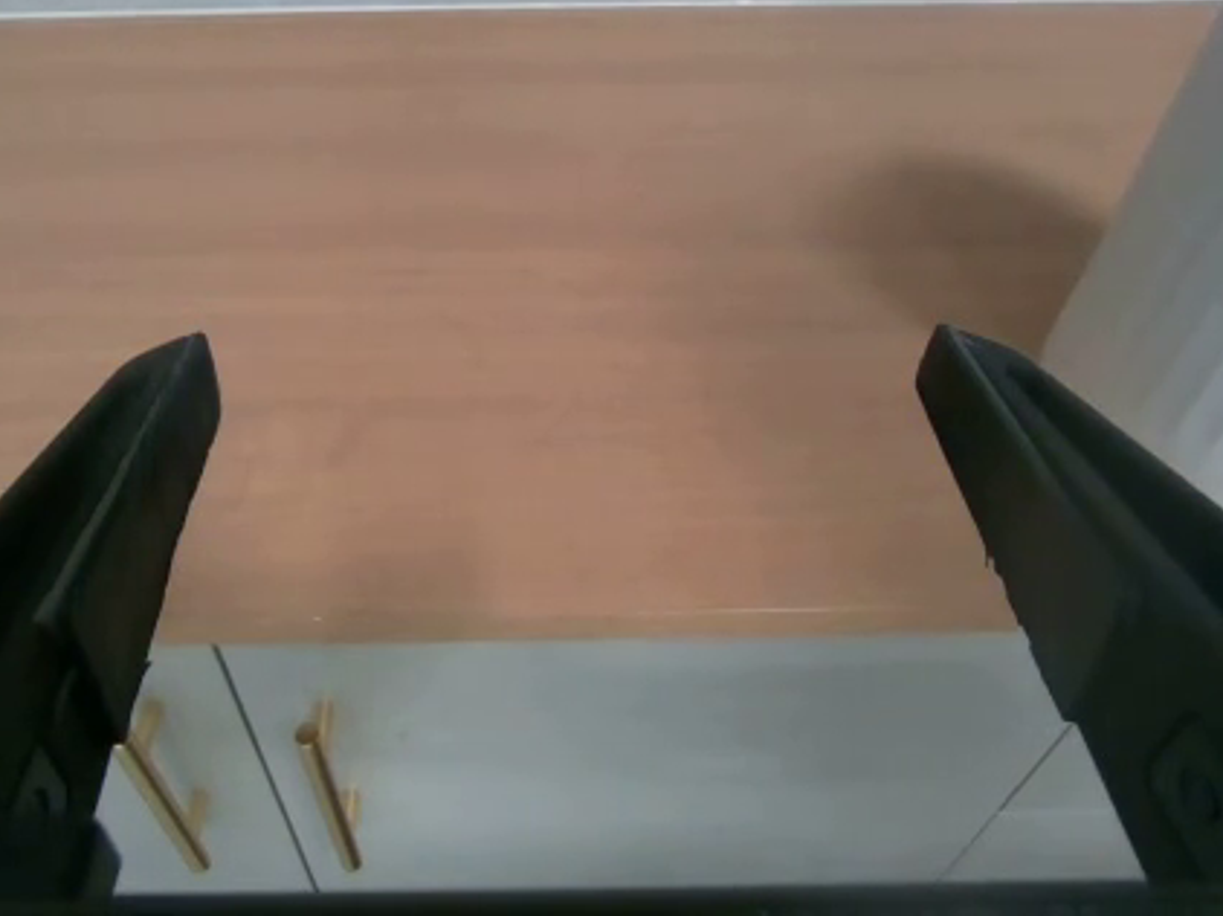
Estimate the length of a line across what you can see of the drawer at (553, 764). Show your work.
True size ≈ 40.6 cm
Opposite edges: (269, 769), (1037, 757)
Size in the image = √((1037 - 269)² + (769 - 757)²) = 768 px
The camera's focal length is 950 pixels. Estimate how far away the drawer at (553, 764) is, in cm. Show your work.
Depth = focal length · true size / size in the image = 950 · 40.6 / 768 = 50.2 cm
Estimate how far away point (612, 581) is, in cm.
37.2
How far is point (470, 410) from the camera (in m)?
0.45
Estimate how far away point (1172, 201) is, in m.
0.36
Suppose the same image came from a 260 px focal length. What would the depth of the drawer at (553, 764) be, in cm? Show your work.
Depth = focal length · true size / size in the image = 260 · 40.6 / 768 = 13.7 cm
